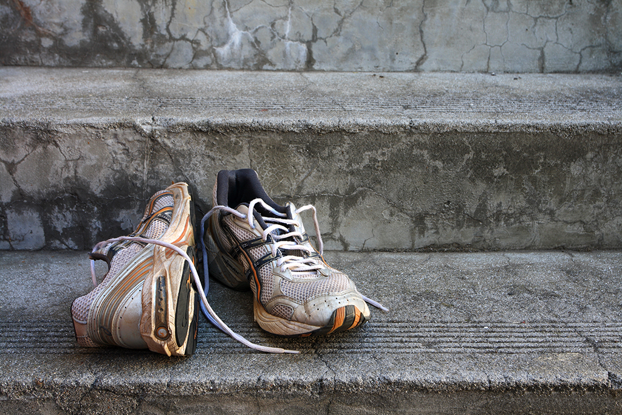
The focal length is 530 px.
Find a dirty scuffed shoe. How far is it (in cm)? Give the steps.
Pixel: (145, 284)
Opposite edges: (121, 346), (184, 183)
Apparent span = sqrt((184 - 121)^2 + (346 - 183)^2) = 175 px
Real span ≈ 16.5 cm
Distance = focal length * real span / apparent span = 530 * 16.5 / 175 = 50.0 cm
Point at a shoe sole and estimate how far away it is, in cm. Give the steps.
Pixel: (172, 287)
Opposite edges: (166, 354), (182, 185)
Apparent span = sqrt((182 - 166)^2 + (354 - 185)^2) = 170 px
Real span ≈ 16.0 cm
Distance = focal length * real span / apparent span = 530 * 16.0 / 170 = 49.9 cm
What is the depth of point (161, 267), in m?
0.510
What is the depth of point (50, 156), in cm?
68.8
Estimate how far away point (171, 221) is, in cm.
59.3
